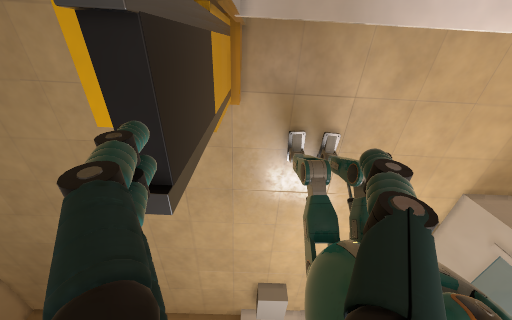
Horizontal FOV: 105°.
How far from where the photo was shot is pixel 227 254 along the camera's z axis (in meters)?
1.747

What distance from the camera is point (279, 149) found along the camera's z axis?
1.222 meters

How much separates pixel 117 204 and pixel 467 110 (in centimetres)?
161.7

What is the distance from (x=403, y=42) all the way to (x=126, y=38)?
3.892ft

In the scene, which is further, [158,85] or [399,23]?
[399,23]

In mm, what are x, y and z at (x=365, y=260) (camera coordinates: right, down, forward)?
(34, 31, 61)

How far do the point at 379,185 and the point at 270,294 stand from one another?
2.192m

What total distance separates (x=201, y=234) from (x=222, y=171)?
0.654 m

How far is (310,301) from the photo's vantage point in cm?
50.1

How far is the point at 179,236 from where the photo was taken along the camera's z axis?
1629 mm

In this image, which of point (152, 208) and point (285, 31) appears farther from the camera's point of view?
point (285, 31)

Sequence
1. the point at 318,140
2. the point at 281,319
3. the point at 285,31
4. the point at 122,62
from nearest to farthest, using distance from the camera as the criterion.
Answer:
the point at 122,62, the point at 285,31, the point at 318,140, the point at 281,319

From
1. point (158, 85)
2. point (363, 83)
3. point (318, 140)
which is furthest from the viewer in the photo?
point (318, 140)

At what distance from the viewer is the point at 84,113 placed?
1.111m

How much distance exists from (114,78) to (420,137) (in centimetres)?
148.4

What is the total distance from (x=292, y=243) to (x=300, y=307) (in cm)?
111.5

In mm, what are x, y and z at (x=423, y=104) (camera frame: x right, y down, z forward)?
(910, -302, 1080)

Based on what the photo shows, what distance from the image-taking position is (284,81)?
3.356 ft

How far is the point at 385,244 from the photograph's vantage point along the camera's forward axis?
62mm

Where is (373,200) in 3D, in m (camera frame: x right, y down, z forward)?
(0.053, 0.018, 0.089)

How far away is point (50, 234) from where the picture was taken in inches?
63.85

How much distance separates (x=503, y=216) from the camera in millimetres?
1210
